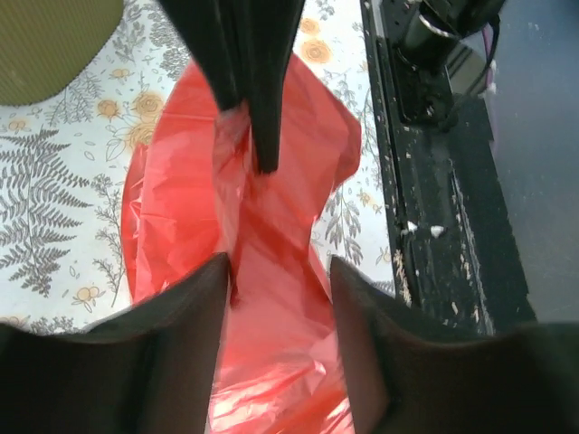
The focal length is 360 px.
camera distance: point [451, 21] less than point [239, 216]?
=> no
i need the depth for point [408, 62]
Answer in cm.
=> The depth of point [408, 62] is 42.6 centimeters.
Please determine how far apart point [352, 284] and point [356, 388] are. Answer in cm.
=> Straight-line distance, point [352, 284] to point [356, 388]: 2.9 centimeters.
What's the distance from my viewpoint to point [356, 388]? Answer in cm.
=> The z-distance from the camera to point [356, 388] is 9.6 centimeters.
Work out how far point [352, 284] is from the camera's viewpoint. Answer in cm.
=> The camera is separated from point [352, 284] by 10.8 centimeters.
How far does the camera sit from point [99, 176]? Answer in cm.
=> The estimated depth of point [99, 176] from the camera is 32.3 centimeters.
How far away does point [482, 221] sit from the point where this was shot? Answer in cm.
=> The distance from the camera to point [482, 221] is 37.3 centimeters.
